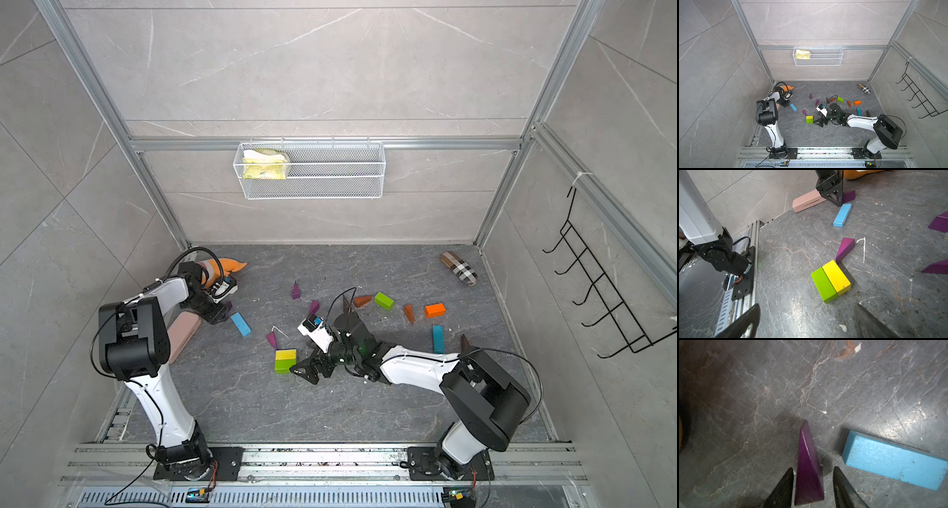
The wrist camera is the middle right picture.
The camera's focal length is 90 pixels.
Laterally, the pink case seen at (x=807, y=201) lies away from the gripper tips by 1.1 centimeters to the left.
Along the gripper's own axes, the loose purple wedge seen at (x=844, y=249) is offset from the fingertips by 8.0 centimeters to the right, 0.2 centimeters up and 13.2 centimeters forward.
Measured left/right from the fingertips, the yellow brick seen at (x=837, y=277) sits 5.5 centimeters to the right.
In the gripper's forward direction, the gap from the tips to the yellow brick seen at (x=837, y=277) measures 8.4 centimeters.
